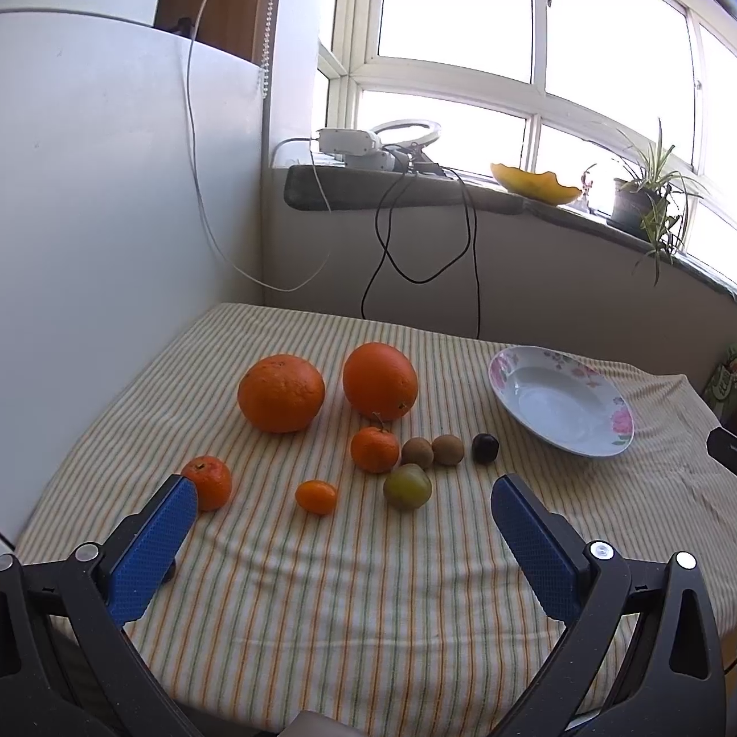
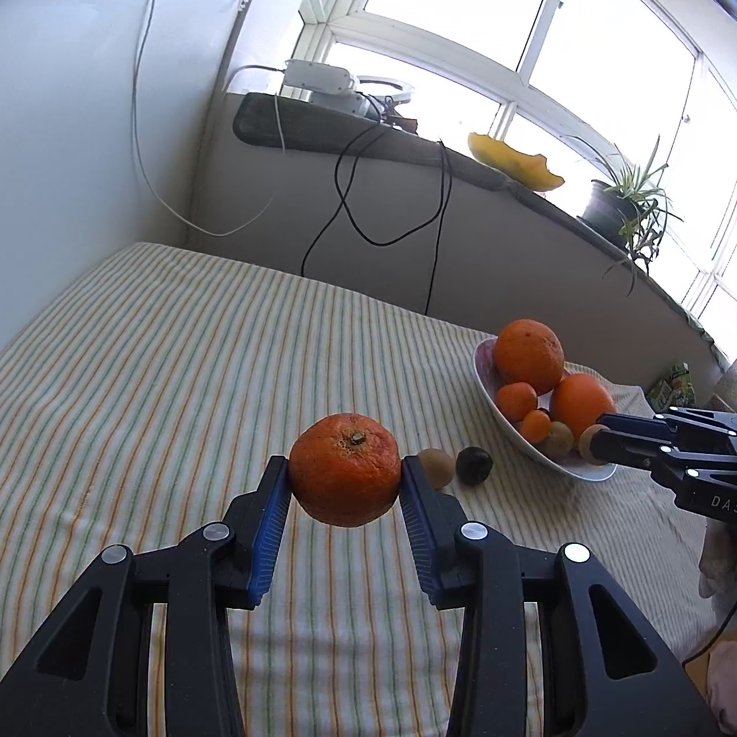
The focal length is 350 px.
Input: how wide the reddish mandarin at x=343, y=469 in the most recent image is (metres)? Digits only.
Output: 0.035
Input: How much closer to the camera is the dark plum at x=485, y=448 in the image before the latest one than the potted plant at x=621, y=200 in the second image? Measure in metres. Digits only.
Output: 0.172
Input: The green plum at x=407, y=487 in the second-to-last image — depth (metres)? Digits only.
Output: 0.222
